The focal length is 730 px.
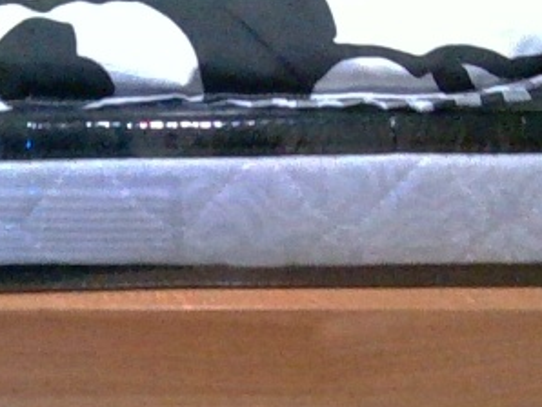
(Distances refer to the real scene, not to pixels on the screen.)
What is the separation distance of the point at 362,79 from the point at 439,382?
146mm

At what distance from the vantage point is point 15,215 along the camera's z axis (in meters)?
0.328

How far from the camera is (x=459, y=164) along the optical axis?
0.336m

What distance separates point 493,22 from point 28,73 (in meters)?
0.214

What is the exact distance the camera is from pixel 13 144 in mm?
318

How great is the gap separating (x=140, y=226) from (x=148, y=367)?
0.066m

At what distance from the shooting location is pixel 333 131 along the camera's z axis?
1.092ft

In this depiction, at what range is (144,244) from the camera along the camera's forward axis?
336mm

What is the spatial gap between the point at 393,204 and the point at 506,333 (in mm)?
79

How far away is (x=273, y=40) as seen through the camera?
34.2cm

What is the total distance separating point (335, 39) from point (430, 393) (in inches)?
6.79

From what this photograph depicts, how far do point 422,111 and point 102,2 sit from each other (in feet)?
0.536

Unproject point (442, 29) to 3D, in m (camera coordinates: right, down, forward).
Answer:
(0.079, -0.080, 0.348)

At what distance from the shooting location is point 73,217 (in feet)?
1.079

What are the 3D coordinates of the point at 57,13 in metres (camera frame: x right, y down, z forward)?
(-0.102, -0.090, 0.355)

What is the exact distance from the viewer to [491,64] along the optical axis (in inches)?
13.36

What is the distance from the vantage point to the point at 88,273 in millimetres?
337

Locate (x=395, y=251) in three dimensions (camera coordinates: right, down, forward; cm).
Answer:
(5.9, 2.3, 34.7)
